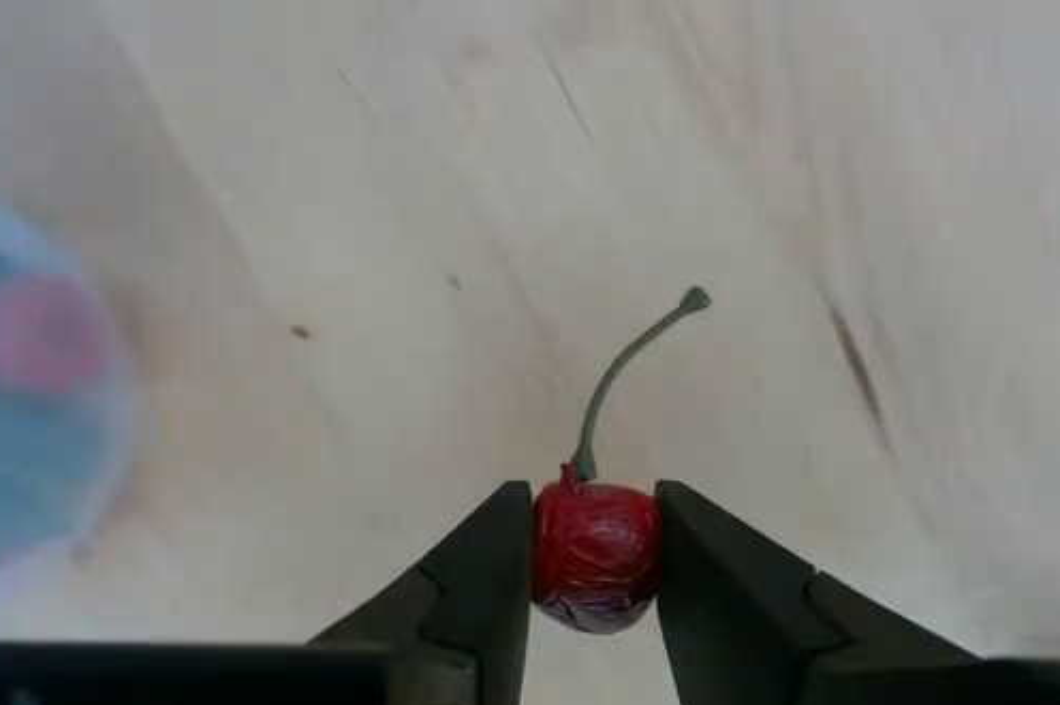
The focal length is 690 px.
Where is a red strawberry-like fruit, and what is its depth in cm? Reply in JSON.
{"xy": [28, 332], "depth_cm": 14.4}
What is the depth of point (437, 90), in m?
0.135
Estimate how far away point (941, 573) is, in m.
0.135
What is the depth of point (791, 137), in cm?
13.1
